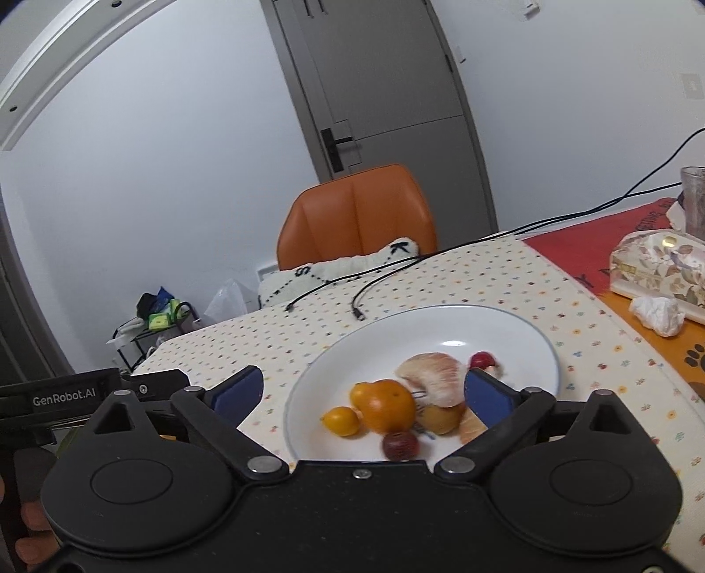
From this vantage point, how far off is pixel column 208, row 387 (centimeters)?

about 38.4 cm

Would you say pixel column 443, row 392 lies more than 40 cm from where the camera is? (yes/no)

no

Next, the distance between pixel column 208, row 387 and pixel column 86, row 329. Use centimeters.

about 250.3 cm

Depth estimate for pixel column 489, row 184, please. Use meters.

about 1.657 m

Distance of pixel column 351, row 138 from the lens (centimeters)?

about 156.9 cm

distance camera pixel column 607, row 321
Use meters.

about 0.249 m

